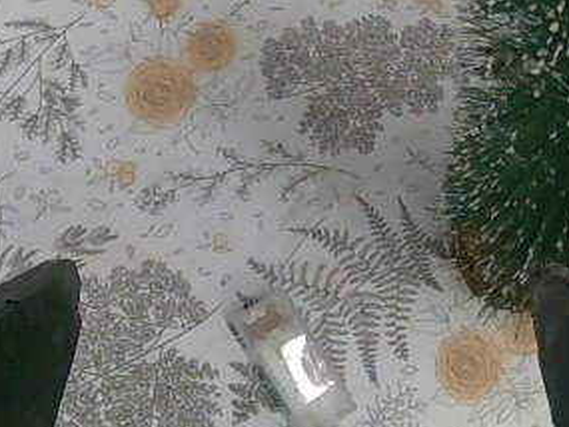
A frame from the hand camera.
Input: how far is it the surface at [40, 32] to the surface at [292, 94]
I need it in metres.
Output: 0.149 m
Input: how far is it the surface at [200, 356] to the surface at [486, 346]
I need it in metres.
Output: 0.165 m
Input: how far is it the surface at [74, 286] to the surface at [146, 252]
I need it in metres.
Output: 0.281 m
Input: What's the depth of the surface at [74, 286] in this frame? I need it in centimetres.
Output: 15.5 cm
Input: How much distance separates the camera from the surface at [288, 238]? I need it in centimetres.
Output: 44.7 cm
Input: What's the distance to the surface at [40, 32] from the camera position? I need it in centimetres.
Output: 44.6 cm
